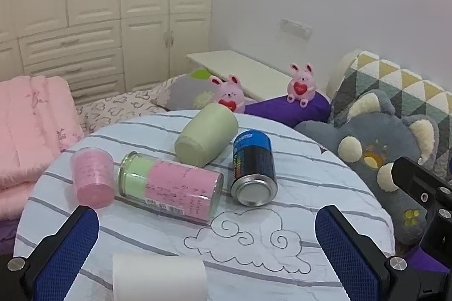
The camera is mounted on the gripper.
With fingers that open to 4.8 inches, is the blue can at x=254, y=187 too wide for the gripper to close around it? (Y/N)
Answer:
N
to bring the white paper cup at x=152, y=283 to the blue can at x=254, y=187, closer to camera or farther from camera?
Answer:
farther
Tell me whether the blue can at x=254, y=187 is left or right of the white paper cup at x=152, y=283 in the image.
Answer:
right
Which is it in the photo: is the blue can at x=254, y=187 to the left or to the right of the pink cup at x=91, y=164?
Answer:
right
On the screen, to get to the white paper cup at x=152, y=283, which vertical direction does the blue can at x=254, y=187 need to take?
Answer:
down
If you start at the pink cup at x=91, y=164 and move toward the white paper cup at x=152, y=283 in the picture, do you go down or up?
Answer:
down
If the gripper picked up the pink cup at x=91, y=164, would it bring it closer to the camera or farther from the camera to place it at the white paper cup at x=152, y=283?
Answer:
closer
